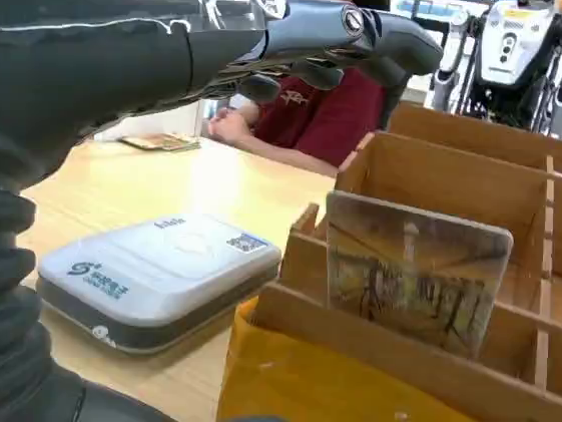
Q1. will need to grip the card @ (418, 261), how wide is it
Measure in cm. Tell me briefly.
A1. Somewhere near 5.1 cm.

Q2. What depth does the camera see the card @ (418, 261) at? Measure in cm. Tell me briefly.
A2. The depth is 12.6 cm.

